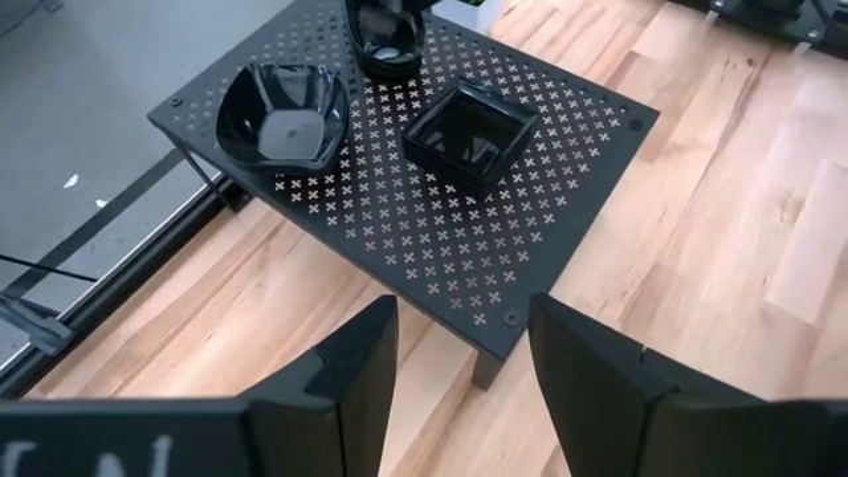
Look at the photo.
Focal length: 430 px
* **true width of the square plate at (468, 130):** 6.4 centimeters
* **deeper object, the held plate at (386, 37) vs the square plate at (468, 130):** The held plate
